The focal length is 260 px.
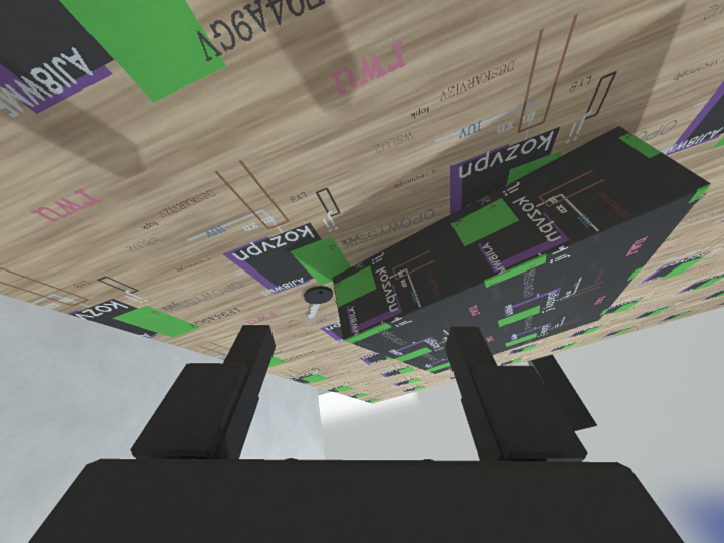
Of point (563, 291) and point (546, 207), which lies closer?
point (546, 207)

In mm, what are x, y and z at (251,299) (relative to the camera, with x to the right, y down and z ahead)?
(-93, 23, 217)

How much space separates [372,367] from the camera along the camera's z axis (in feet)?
1.594

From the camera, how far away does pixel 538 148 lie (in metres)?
0.151

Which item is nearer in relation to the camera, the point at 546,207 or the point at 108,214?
the point at 108,214

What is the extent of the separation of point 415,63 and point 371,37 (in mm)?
21

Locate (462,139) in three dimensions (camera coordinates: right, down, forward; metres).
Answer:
(0.053, -0.070, 0.136)

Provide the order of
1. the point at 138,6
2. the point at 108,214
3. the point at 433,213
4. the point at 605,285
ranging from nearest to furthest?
1. the point at 138,6
2. the point at 108,214
3. the point at 433,213
4. the point at 605,285

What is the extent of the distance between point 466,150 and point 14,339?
50.0 cm

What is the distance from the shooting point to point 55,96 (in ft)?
0.294

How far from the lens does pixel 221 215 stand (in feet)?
0.471

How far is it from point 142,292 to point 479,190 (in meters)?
0.243

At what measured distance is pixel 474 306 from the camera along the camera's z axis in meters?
0.180

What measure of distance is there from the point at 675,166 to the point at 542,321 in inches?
6.32

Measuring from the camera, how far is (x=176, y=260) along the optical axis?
164 mm

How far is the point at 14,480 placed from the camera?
0.261 metres

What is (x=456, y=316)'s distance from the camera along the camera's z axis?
18.9 cm
